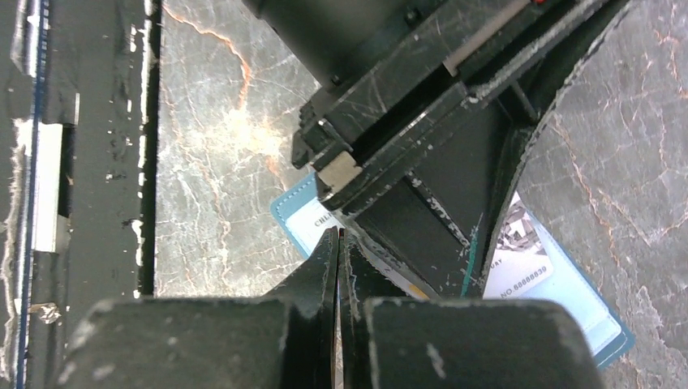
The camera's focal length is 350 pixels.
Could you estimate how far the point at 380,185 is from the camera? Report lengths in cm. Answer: 9.5
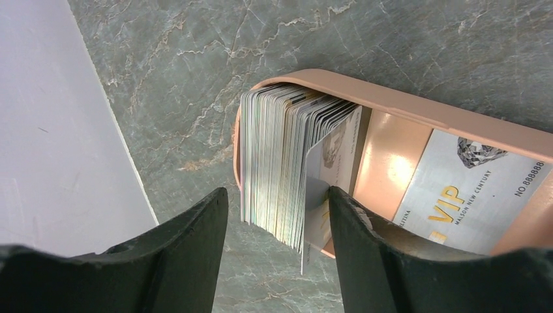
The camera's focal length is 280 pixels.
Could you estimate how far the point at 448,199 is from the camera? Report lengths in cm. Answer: 16.1
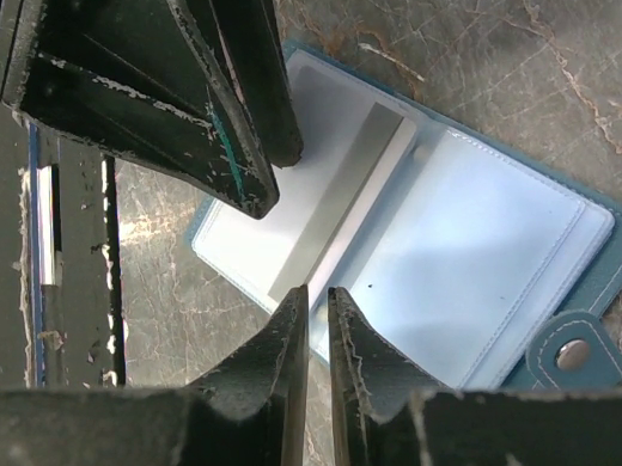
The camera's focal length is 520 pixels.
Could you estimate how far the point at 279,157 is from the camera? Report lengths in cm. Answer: 19.5
